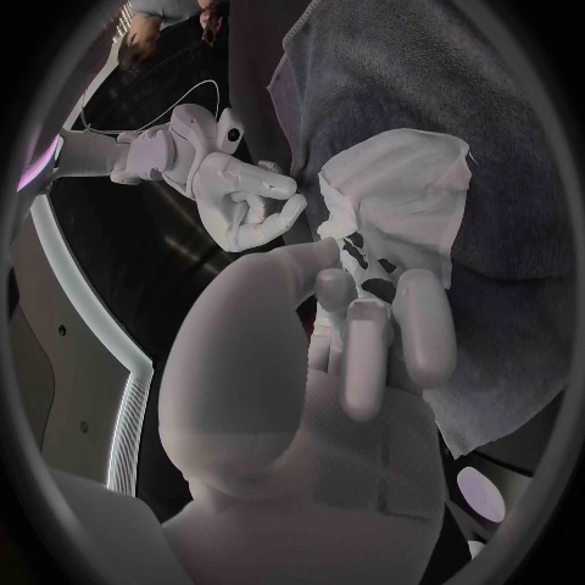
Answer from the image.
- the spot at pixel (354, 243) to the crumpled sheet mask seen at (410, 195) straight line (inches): 3.3
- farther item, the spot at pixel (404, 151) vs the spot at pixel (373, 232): spot at pixel (373, 232)
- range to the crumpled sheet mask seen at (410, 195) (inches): 3.1
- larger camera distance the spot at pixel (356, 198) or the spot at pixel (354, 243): spot at pixel (354, 243)
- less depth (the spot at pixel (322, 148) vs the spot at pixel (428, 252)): spot at pixel (428, 252)
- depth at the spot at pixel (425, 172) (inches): 2.4
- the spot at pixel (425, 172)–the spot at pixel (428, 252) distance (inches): 1.5
